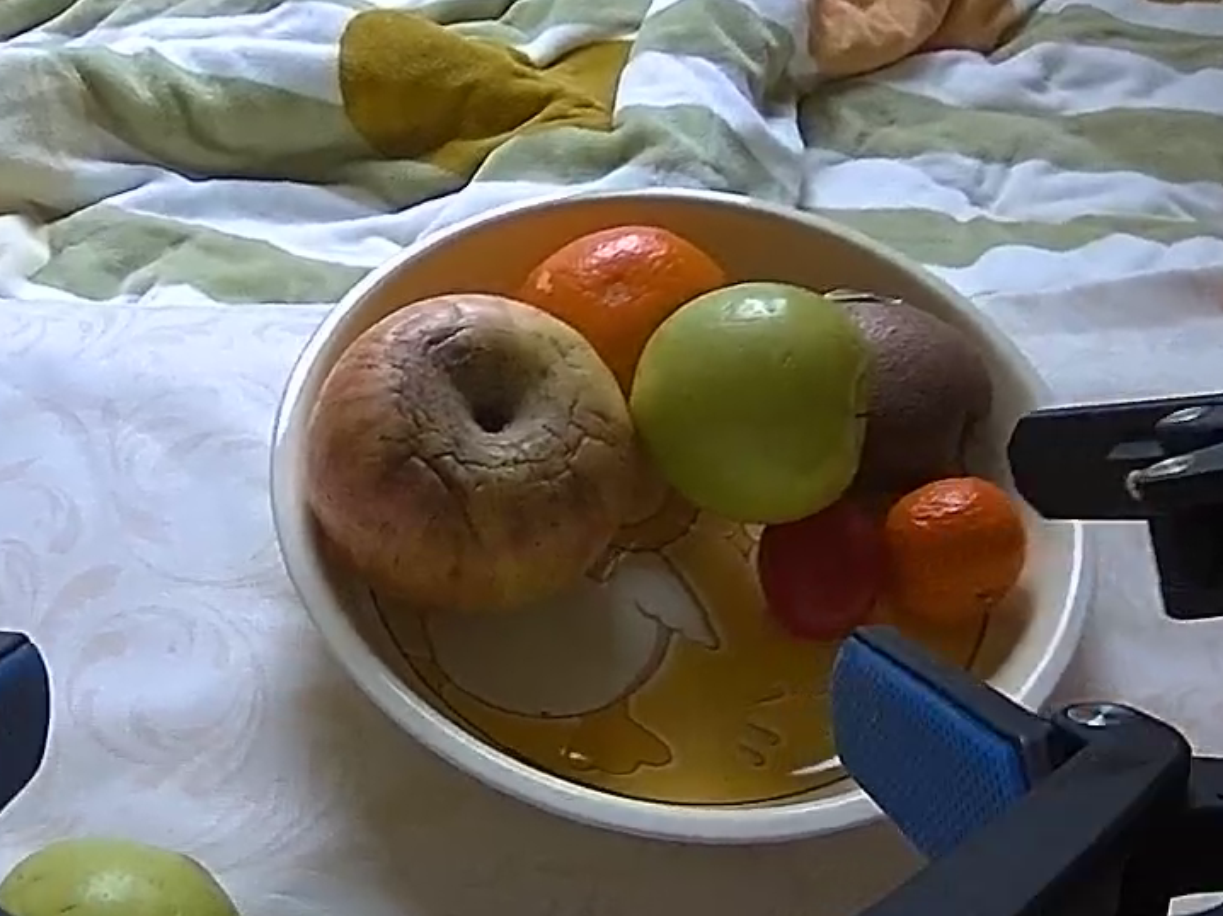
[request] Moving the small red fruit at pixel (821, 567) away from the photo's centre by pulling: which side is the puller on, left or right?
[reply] Right
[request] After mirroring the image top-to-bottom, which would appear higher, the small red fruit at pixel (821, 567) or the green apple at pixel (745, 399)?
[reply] The small red fruit
